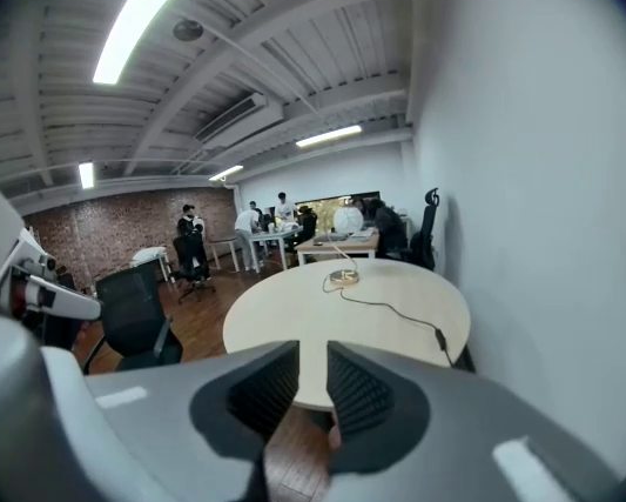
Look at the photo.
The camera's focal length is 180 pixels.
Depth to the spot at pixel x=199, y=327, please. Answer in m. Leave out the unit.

1.870

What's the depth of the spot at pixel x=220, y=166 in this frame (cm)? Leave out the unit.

468.6

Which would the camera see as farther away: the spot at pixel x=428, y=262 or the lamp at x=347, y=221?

spot at pixel x=428, y=262

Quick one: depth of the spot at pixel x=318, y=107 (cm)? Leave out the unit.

231.0

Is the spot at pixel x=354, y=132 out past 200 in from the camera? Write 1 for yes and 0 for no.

0

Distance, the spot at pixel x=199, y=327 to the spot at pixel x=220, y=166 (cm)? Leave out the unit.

467.0

